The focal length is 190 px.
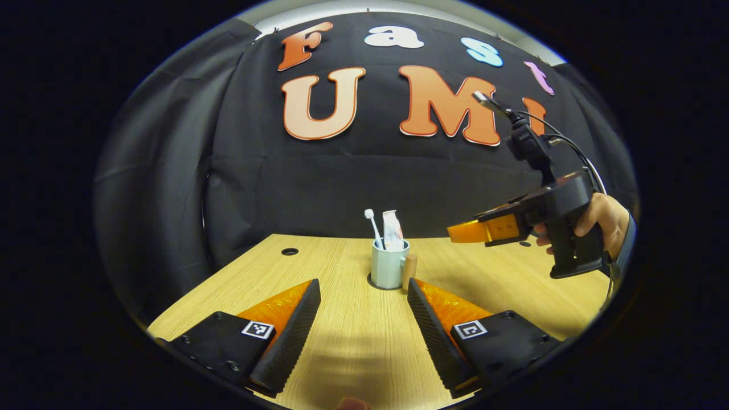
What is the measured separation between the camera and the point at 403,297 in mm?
345

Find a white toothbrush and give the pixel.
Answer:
[373, 225]

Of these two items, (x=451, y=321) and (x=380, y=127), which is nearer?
(x=451, y=321)

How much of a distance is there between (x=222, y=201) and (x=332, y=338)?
63.3 cm

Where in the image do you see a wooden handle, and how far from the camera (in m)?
[409,272], 0.328 m

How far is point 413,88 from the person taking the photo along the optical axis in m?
0.474

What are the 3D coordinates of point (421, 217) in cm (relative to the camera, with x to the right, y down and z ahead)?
(20.7, 3.0, 63.9)

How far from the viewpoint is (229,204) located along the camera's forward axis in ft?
1.827

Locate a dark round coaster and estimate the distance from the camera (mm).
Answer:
[371,283], 401 mm

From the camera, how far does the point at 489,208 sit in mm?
612

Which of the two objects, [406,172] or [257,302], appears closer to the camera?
[257,302]

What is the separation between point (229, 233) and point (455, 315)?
0.757 meters

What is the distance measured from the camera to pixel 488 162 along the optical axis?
0.556 meters

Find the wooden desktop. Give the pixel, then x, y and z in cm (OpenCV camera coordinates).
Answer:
(347, 347), at (-2.7, 25.0, 21.3)

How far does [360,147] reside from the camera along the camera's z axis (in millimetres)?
568

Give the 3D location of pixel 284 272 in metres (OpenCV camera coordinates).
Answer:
(-0.213, 0.187, 0.426)

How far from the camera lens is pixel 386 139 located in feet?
1.821

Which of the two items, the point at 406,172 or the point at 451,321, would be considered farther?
the point at 406,172

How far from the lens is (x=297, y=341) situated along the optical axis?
0.074 meters

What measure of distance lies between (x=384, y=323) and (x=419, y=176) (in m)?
0.510

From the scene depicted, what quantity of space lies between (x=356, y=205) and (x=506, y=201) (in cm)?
60.8
